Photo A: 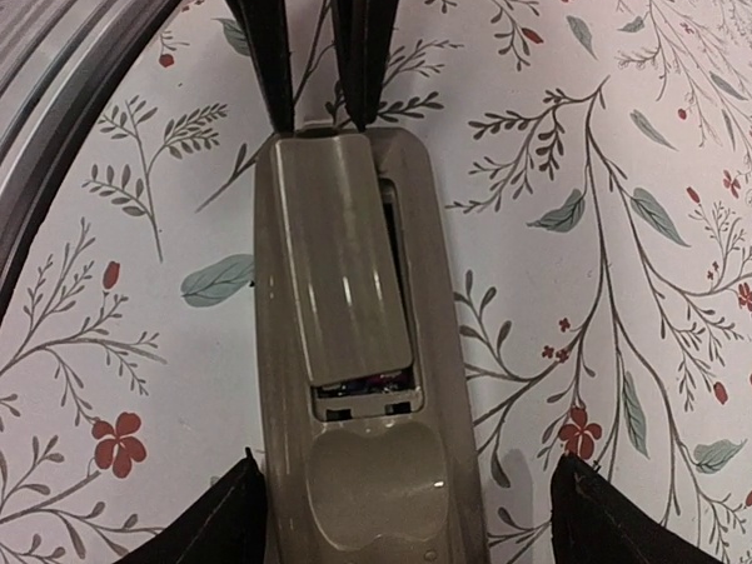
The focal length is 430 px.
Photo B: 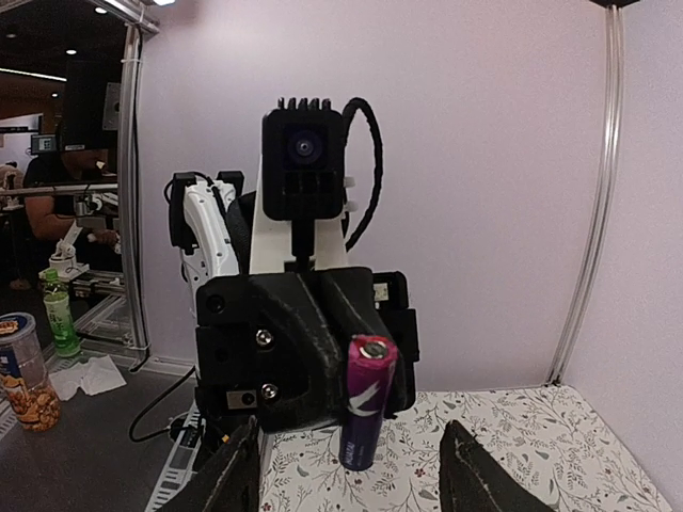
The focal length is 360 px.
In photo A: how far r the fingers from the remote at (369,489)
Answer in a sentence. The separation between the fingertips and the remote at (369,489) measures 0.7 inches.
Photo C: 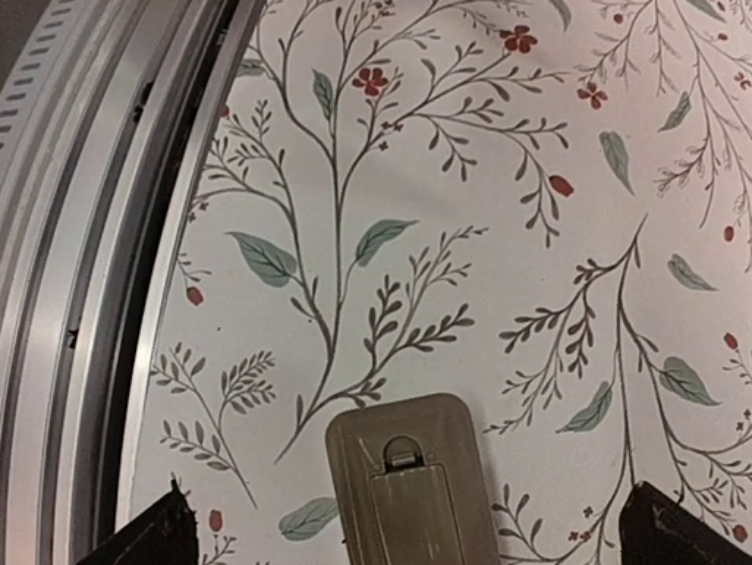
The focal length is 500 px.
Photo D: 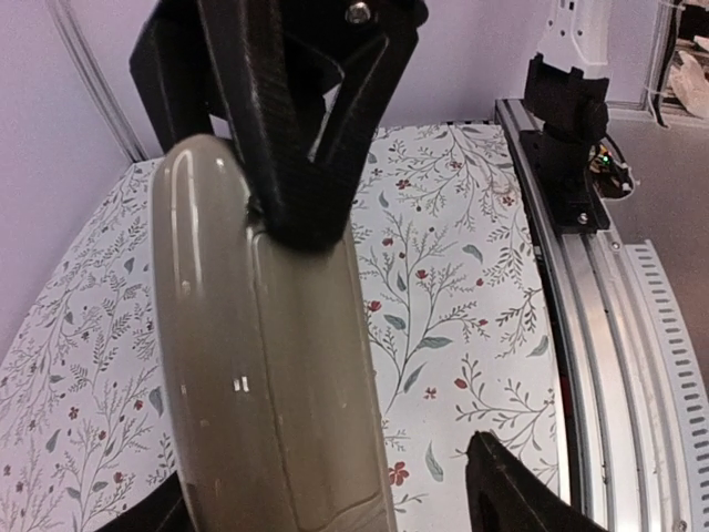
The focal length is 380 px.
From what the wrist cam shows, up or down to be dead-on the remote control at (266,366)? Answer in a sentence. For pointing at the remote control at (266,366), the required shift in the wrist image is up.
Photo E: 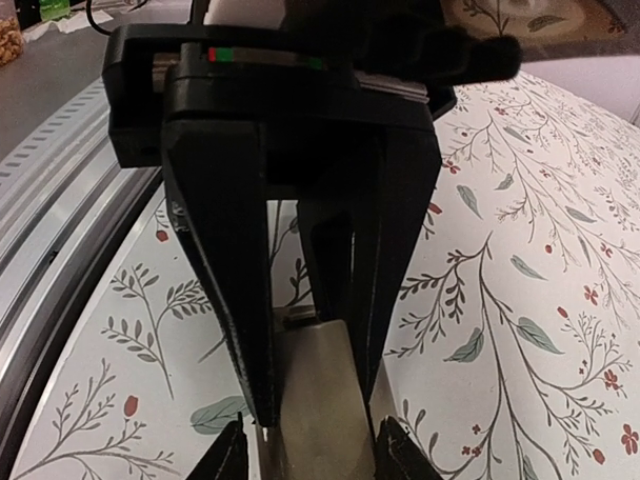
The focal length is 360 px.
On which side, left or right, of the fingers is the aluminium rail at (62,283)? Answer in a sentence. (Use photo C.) Relative to the end effector, the aluminium rail at (62,283) falls on the left.
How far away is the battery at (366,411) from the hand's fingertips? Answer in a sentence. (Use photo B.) The straight-line distance between the gripper tips and the battery at (366,411) is 1.0 inches.
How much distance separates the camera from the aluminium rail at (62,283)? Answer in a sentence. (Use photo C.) The camera sees the aluminium rail at (62,283) at a depth of 7.4 inches.
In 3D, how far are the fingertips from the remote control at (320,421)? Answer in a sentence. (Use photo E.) The straight-line distance between the gripper tips and the remote control at (320,421) is 0.3 inches.
